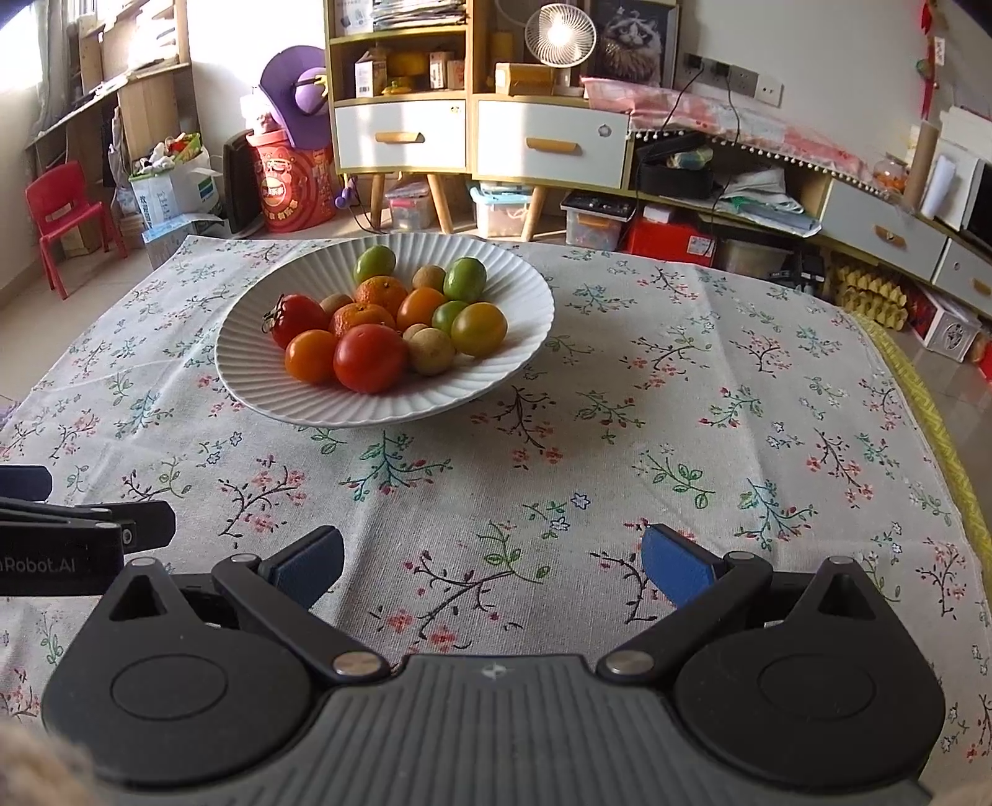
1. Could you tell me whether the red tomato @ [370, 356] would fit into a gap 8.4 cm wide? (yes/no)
Yes.
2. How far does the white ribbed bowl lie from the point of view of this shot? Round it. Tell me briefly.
24 cm, roughly.
